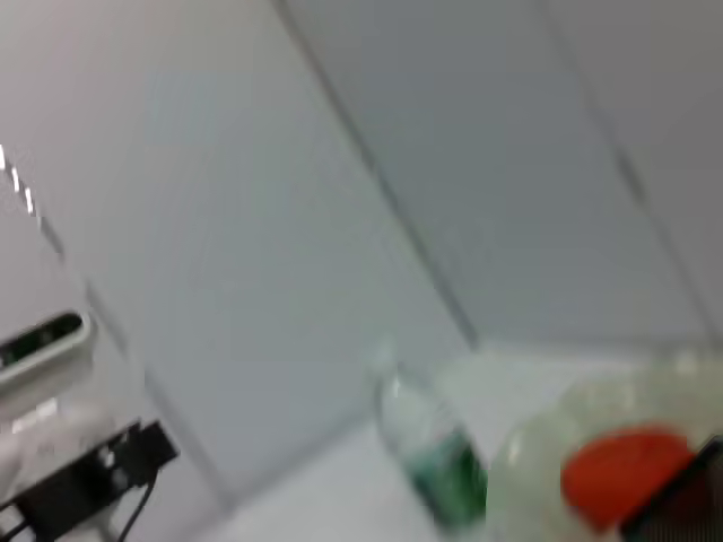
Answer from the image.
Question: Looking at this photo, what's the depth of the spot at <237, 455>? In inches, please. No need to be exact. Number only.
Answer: 34

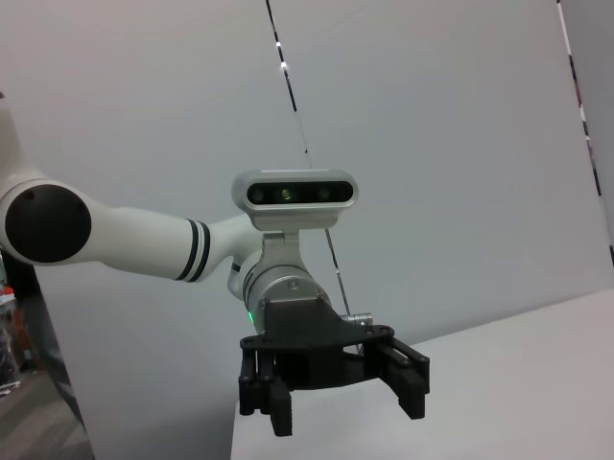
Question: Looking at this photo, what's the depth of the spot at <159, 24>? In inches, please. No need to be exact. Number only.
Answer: 31

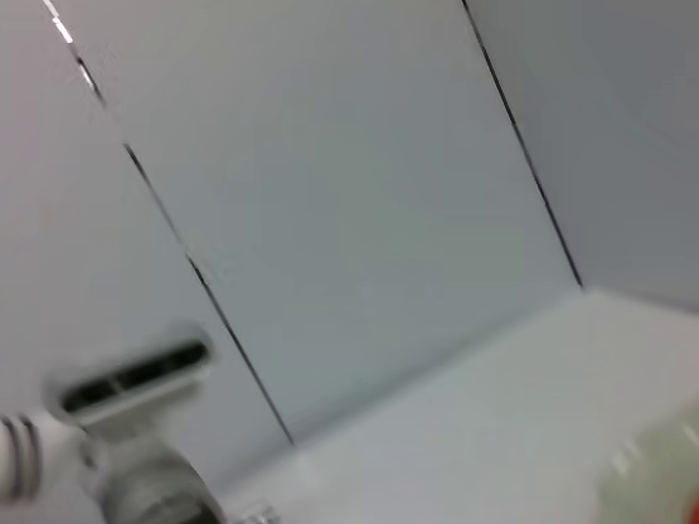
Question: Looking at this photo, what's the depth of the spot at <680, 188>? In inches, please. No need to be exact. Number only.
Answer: 27

